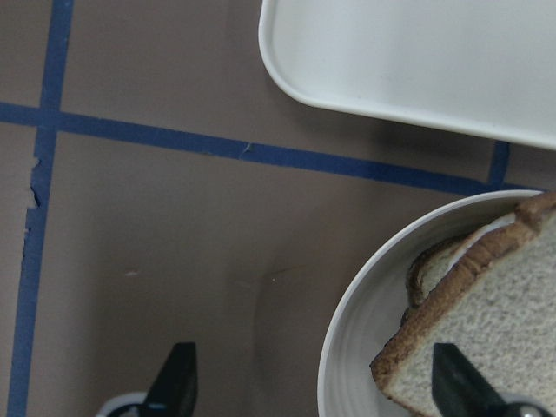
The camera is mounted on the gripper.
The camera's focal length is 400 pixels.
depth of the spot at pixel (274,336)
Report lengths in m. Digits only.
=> 0.219
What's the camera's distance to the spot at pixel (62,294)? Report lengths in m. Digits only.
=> 0.206
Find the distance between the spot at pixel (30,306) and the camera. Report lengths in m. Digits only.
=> 0.206
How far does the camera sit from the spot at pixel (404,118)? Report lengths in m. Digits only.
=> 0.201
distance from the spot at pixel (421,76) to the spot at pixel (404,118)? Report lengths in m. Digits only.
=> 0.027
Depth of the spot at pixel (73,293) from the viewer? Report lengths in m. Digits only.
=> 0.207
